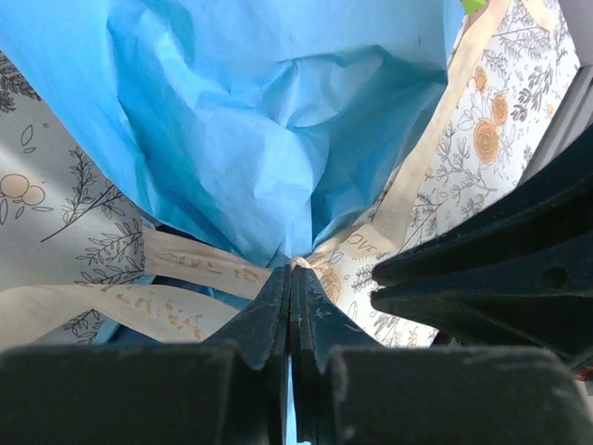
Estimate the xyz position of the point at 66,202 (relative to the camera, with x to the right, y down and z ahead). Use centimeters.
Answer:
(-10.2, -0.9, 17.6)

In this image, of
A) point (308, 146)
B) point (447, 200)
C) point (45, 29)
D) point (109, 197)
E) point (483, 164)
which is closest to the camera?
point (45, 29)

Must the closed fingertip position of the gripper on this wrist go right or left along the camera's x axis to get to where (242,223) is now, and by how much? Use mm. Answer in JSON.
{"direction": "left", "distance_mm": 20}

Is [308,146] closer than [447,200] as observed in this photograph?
Yes

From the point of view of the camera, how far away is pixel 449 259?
0.545 ft

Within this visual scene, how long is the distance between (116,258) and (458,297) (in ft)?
0.498

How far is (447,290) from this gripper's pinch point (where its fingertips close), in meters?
0.059

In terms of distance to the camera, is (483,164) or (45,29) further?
(483,164)

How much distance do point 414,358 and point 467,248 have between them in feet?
0.463

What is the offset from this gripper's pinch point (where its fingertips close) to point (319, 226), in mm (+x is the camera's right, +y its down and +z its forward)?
(10, -19, 18)

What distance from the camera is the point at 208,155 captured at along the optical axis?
0.141m

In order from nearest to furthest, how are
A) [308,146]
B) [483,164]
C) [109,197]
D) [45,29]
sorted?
[45,29], [308,146], [109,197], [483,164]

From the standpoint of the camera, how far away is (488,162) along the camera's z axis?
362mm

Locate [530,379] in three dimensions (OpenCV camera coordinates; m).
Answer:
(0.019, 0.012, 0.031)

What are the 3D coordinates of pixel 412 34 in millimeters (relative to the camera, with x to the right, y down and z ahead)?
(45, -73, 153)

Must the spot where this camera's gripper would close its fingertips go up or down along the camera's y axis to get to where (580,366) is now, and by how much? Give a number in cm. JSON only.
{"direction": "down", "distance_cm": 3.3}

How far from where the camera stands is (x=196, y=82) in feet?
0.449

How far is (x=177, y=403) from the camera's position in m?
0.030

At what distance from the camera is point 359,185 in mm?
168

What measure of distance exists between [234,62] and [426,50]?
0.075m

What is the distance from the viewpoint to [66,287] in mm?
166

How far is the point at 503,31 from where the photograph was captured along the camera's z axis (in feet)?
1.243

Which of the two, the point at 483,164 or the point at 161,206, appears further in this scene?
the point at 483,164

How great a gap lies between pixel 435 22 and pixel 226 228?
11.3 cm

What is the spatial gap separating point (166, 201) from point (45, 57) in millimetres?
62

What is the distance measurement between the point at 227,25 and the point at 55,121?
0.310ft

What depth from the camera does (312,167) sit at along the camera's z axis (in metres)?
0.160
